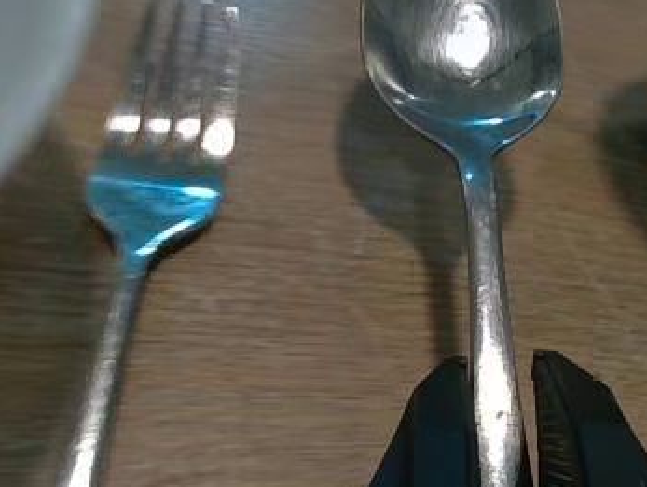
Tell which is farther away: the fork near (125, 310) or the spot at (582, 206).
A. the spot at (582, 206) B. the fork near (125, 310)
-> A
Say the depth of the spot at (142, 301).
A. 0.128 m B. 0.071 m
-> A
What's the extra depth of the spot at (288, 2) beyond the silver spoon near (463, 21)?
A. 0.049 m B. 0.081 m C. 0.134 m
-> A
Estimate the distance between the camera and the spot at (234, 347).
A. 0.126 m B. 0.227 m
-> A
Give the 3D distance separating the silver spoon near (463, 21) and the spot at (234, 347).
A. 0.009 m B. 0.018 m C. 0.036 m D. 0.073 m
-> D
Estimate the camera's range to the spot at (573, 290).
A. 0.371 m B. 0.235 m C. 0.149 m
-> C
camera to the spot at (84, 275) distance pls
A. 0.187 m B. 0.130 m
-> B
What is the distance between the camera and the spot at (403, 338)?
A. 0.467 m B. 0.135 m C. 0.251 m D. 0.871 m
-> B
